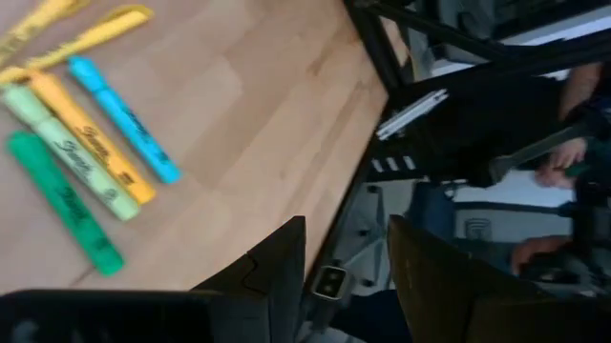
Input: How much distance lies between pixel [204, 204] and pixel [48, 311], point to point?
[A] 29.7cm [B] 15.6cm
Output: A
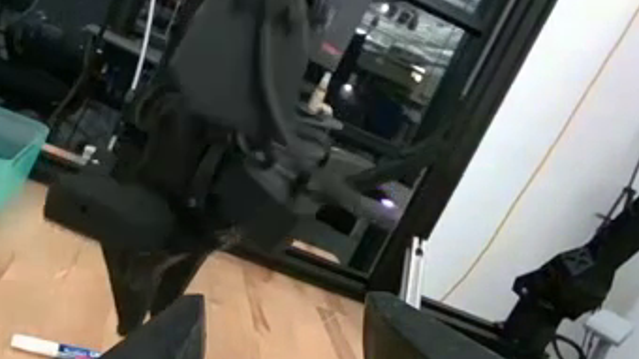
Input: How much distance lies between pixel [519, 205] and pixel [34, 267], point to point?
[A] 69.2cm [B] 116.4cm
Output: A
